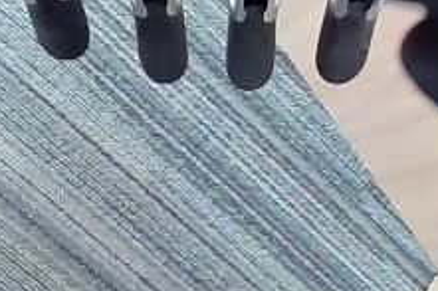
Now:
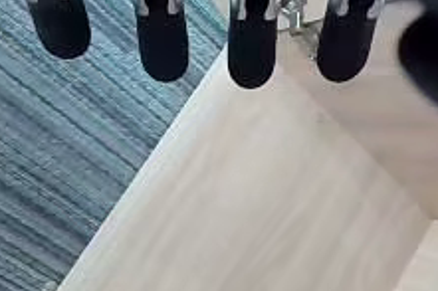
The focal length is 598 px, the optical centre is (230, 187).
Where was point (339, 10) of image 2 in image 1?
on the gripper
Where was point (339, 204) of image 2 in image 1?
out of view
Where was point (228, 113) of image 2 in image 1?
out of view
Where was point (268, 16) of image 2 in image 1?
on the gripper
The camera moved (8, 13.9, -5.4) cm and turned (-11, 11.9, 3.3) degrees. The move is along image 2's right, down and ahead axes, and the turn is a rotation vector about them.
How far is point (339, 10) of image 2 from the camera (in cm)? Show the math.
Same point in image 1: it moves with the camera, so can't triangulate
Depth by eye ≈ 13.9 cm
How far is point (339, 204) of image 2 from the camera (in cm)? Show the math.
Same point in image 1: out of view, so can't triangulate
Depth by eye ≈ 71.4 cm
